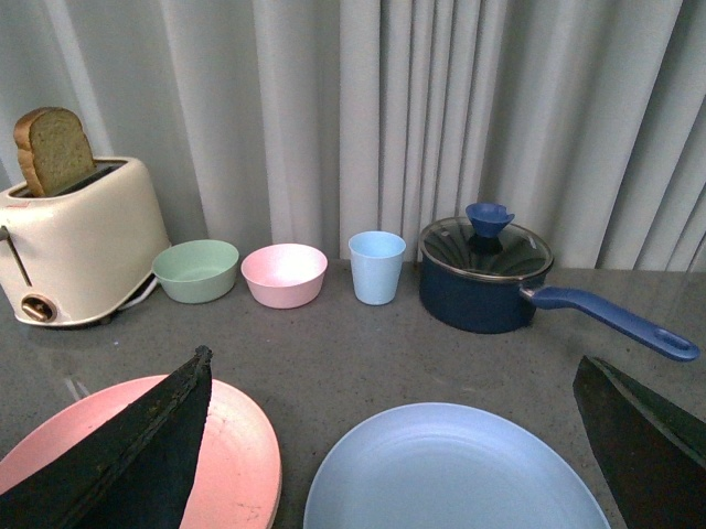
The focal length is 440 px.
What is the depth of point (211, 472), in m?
0.36
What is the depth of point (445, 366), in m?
0.50
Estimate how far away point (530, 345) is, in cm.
53.2
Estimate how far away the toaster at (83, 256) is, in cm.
52.3
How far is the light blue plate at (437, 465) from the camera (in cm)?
36.2
